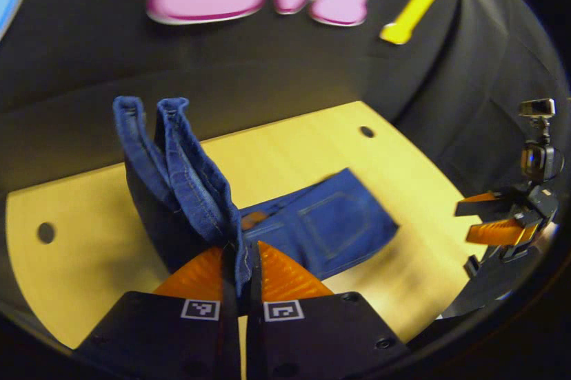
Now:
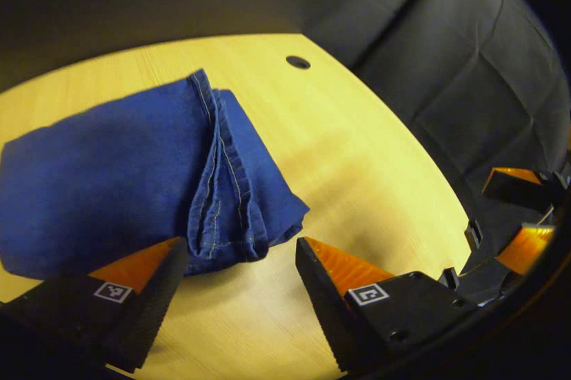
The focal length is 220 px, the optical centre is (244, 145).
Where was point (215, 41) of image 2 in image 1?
[314, 114]
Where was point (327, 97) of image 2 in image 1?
[386, 152]
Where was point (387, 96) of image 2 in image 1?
[419, 138]
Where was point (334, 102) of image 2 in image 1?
[391, 155]
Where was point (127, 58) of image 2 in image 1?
[261, 128]
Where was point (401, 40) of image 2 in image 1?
[429, 96]
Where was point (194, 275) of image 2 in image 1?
[346, 259]
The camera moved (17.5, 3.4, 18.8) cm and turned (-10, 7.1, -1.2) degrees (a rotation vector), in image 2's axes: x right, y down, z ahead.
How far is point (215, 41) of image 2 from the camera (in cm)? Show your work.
Match in image 1: (314, 114)
Lens distortion: too large to triangulate
Depth by eye: about 37.1 cm
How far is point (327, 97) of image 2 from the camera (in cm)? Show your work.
Match in image 1: (386, 152)
Lens distortion: too large to triangulate
Depth by eye: about 36.6 cm
